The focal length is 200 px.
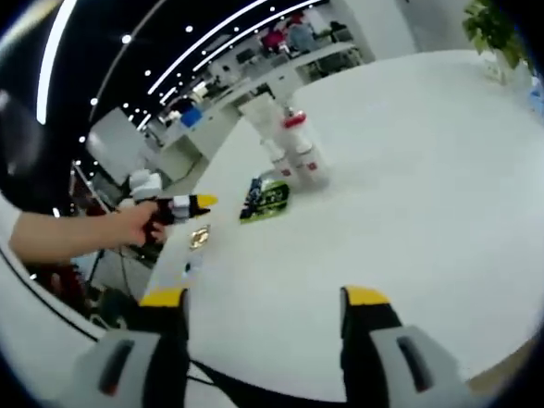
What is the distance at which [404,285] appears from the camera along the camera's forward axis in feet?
0.548

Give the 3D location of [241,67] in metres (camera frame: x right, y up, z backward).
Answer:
(-0.770, 3.696, -4.232)

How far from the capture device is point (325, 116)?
1.760 feet

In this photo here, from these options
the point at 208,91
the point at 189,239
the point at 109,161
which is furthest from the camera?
the point at 208,91

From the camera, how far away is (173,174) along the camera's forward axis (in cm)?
337.0

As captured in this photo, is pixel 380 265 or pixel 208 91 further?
pixel 208 91

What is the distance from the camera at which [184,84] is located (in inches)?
165.65

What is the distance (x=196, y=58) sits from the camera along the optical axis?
3864 millimetres

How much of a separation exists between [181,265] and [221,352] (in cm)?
25.6

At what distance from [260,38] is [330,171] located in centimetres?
520.5

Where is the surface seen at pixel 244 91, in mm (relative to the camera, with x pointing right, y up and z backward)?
(-360, 1548, -2316)

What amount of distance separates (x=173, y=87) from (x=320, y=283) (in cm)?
584.1

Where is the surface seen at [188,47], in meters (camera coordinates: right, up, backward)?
(-2.039, 3.929, -3.316)

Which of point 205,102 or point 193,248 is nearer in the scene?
point 193,248

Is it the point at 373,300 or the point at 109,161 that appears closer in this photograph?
the point at 373,300

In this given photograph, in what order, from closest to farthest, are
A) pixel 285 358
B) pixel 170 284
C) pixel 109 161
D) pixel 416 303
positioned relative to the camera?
1. pixel 416 303
2. pixel 285 358
3. pixel 170 284
4. pixel 109 161

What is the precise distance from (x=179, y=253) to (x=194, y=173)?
3.133 meters

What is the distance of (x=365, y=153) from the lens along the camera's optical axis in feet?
1.118

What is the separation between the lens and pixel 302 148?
29.7 centimetres

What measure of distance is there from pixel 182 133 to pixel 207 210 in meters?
2.984

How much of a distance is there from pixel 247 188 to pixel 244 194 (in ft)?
0.070

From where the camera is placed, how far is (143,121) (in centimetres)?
399.6

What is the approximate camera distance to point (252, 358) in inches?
7.69
